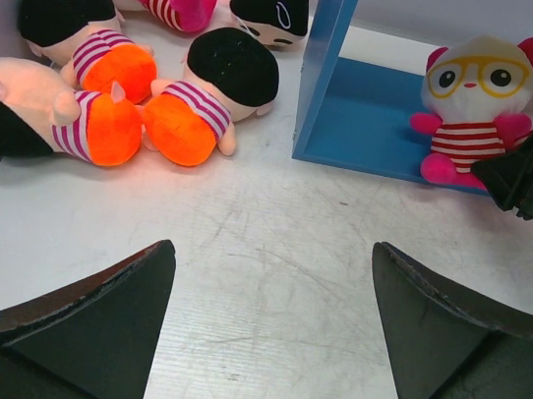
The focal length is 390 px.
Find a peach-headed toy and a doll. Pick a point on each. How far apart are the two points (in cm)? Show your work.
Peach-headed toy: at (30, 116), depth ≈ 36.1 cm
Doll: at (68, 18), depth ≈ 43.4 cm
Difference across the image ≈ 12.9 cm
Depth difference = 43.4 − 36.1 = 7.3 cm
Straight-line distance = √(difference across the image² + depth difference²) = √(12.9² + 7.3²) = 14.8 cm
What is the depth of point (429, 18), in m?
0.667
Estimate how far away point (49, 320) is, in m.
0.074
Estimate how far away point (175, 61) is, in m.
0.536
